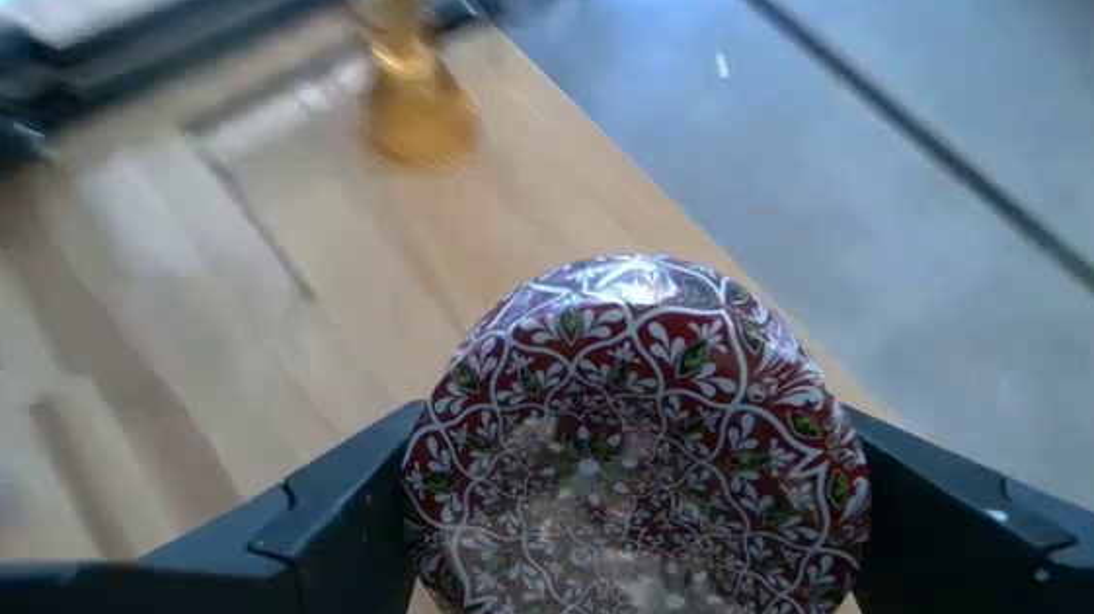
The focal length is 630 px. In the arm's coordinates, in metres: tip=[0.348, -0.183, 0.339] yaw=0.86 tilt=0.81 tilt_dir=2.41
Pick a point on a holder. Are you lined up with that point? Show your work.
Holder: at (636, 455)
Where the gripper would land if it went straight down: (633, 426)
Offset right in the image ≈ -0.004 m
Offset up in the image ≈ -0.012 m
Image right, in the arm's axes = (cos(yaw), sin(yaw)) = (cos(0.86), sin(0.86)) = (0.652, 0.758)
Image up, in the arm's axes = (-sin(yaw), cos(yaw)) = (-0.758, 0.652)
Move = offset right * image right + offset up * image up = -0.004 * (0.652, 0.758) + (-0.012) * (-0.758, 0.652) = (0.006, -0.011) m
Target = tip + move = (0.348, -0.183) + (0.006, -0.011) = (0.354, -0.194) m
Distance to move = sqrt(0.006^2 + (-0.011)^2) = 0.013 m
Lined up (within 0.02 m)? 0.013 < 0.02, so yes
